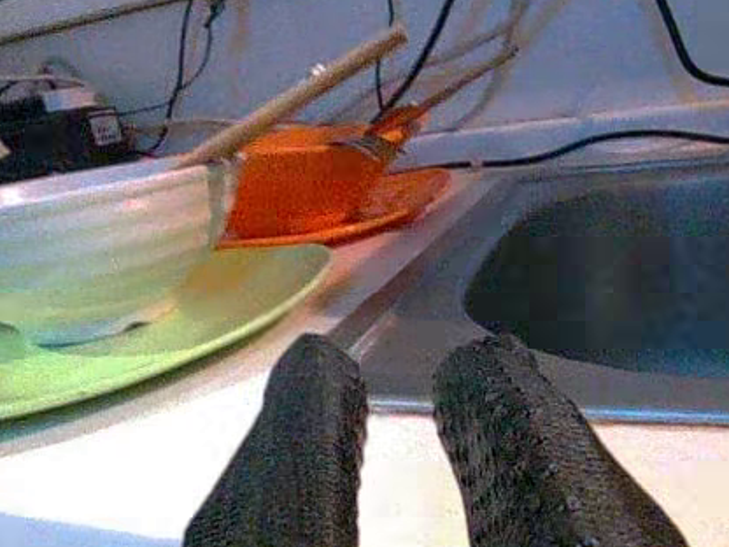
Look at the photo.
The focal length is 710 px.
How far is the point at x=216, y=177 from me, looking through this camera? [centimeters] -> 28.8 cm.
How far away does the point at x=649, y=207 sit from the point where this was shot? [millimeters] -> 502 mm.
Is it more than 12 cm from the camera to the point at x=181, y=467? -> Yes.
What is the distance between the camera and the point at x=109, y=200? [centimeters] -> 25.1 cm.
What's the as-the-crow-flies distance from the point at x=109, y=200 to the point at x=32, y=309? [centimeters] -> 6.0 cm.
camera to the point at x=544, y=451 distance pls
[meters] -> 0.071 m.
